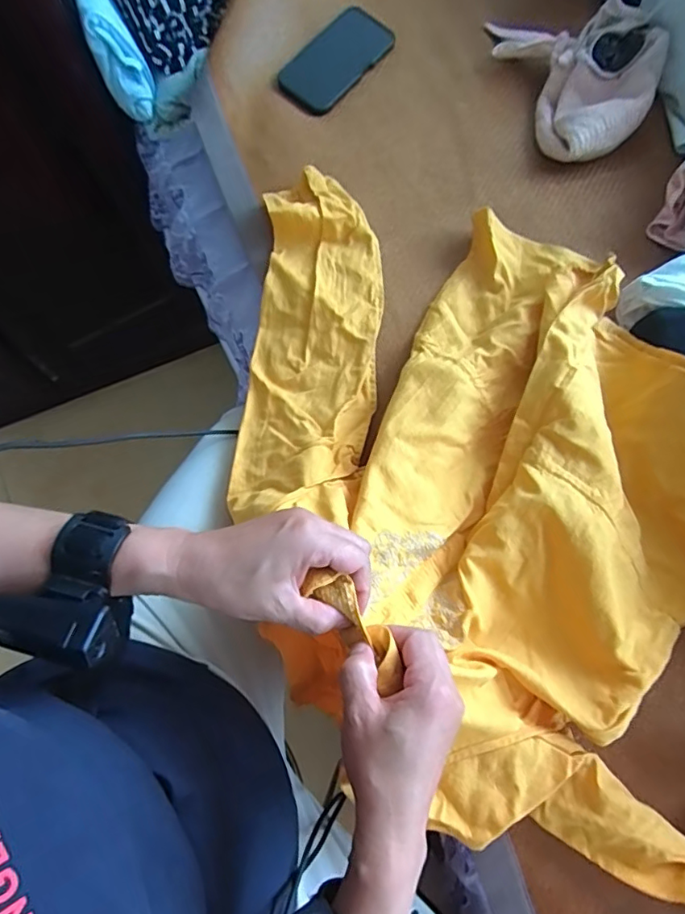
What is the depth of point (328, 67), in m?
0.699
